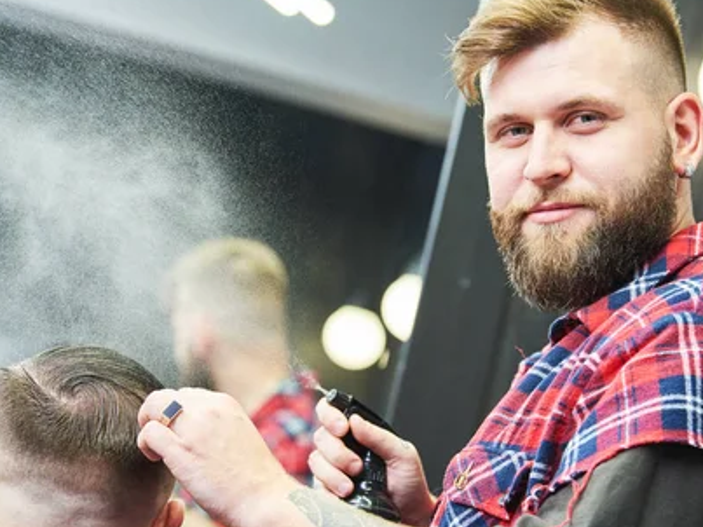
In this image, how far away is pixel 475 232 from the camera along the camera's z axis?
253 cm

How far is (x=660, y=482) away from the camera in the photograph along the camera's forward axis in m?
1.33

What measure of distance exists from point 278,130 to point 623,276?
0.80 metres

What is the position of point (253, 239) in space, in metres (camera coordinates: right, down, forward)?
(-0.16, -0.04, 2.22)

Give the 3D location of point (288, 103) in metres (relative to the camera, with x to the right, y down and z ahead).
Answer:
(-0.11, -0.28, 2.32)

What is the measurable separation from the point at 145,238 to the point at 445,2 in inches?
30.6

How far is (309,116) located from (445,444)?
666 mm

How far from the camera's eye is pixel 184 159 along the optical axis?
7.00 feet

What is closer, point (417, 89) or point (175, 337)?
point (175, 337)

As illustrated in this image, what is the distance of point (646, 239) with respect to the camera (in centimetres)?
169

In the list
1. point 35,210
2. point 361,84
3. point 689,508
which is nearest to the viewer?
point 689,508

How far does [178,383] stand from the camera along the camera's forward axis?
2081mm

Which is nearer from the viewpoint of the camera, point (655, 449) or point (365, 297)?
point (655, 449)

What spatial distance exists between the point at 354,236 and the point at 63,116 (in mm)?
588

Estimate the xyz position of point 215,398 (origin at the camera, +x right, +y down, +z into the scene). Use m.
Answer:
(-0.16, 0.16, 1.56)

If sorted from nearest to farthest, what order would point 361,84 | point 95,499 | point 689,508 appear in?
1. point 689,508
2. point 95,499
3. point 361,84

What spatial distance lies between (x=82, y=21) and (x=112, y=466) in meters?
0.76

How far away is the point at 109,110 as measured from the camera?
6.89 ft

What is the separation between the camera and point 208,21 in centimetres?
223

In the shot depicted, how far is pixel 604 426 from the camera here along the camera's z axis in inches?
54.7

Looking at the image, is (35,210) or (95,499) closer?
(95,499)

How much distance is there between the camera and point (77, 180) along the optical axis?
6.85ft

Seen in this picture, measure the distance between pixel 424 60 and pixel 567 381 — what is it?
108cm
